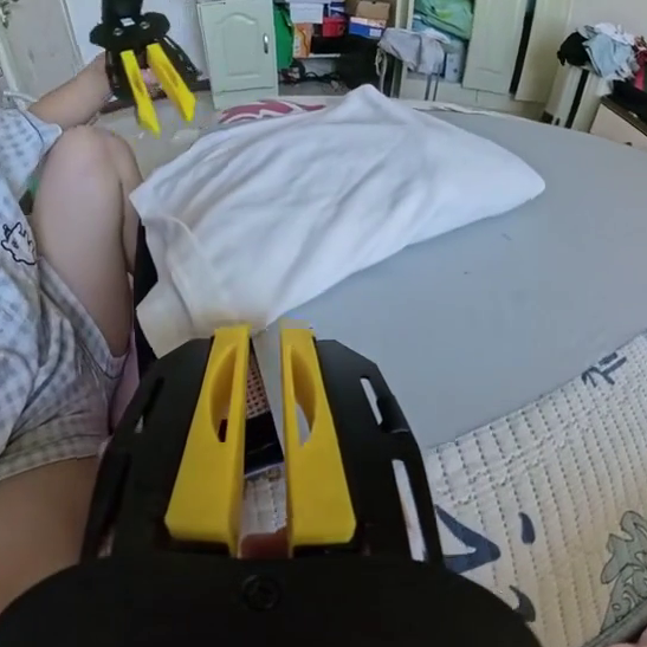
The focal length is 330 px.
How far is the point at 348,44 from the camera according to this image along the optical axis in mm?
1879

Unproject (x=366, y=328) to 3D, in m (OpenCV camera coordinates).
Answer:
(0.029, 0.003, 0.224)

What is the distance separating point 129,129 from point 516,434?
2.479m

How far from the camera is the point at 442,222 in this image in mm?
268

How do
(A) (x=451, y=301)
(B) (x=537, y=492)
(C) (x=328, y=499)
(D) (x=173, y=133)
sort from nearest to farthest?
(C) (x=328, y=499) < (B) (x=537, y=492) < (A) (x=451, y=301) < (D) (x=173, y=133)

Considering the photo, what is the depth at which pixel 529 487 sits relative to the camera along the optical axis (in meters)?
0.175

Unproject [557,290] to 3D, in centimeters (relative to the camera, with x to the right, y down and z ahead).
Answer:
(20.8, -3.0, 26.0)

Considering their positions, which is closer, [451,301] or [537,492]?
[537,492]

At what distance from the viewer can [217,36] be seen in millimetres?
1447

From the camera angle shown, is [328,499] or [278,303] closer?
[328,499]

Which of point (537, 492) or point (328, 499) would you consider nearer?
point (328, 499)

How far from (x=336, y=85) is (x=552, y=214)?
7.796ft

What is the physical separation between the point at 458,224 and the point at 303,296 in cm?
15.9

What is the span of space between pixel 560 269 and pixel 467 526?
0.246 metres

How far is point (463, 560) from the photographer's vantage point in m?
0.149

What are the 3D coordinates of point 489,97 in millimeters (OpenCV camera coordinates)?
(1296, -1654, 2036)

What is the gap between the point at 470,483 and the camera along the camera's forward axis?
0.175 meters

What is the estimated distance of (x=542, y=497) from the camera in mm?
172

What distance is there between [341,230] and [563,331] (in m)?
0.196

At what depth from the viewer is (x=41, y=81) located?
1.198 m

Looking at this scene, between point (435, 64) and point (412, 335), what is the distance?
65.77 inches

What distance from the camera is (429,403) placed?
19.8 cm

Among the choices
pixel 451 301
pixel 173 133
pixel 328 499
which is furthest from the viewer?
pixel 173 133
